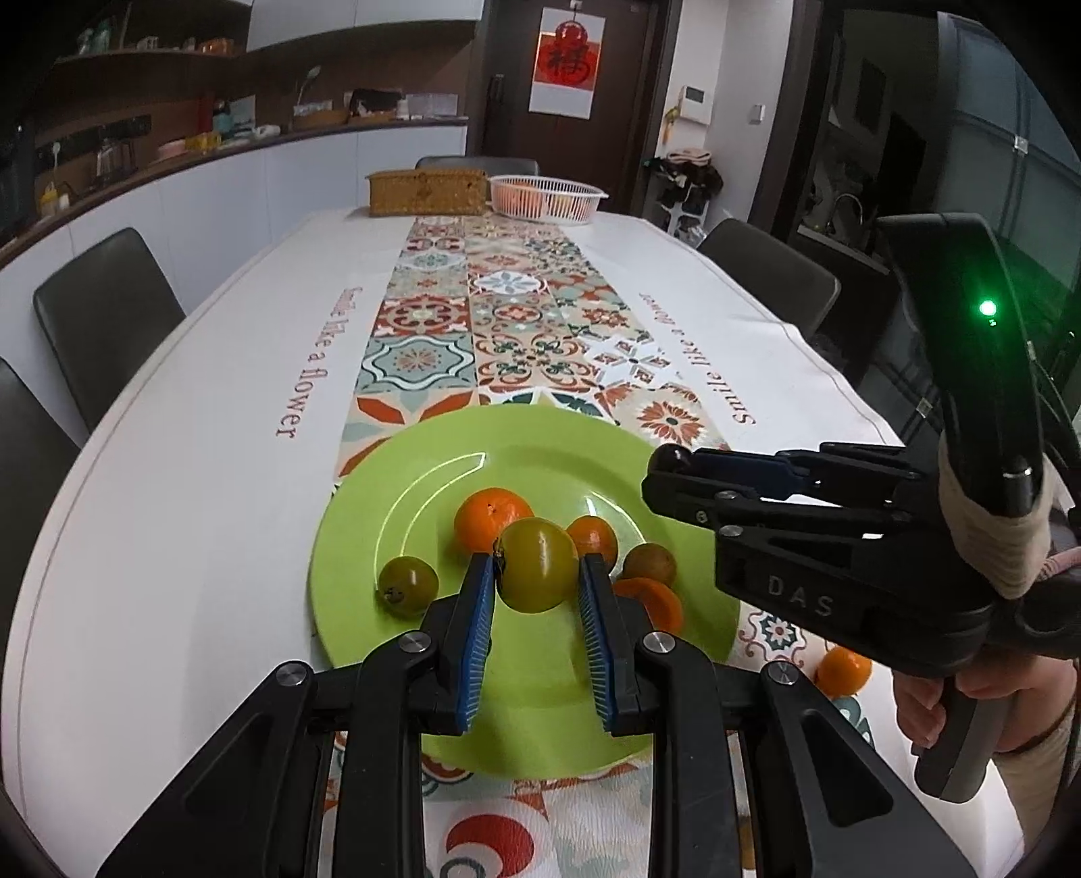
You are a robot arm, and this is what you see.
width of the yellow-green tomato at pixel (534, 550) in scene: 24 millimetres.
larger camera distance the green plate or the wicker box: The wicker box.
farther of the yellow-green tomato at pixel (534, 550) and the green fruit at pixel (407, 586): The green fruit.
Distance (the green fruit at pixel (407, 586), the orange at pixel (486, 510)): 50 millimetres.
